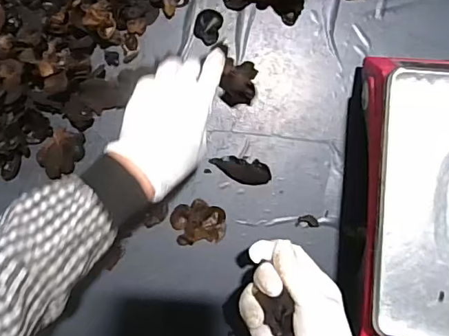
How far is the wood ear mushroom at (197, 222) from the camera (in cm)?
49.8
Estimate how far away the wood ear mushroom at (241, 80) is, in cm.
50.5
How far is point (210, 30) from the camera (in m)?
0.520
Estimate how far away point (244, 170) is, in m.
0.499
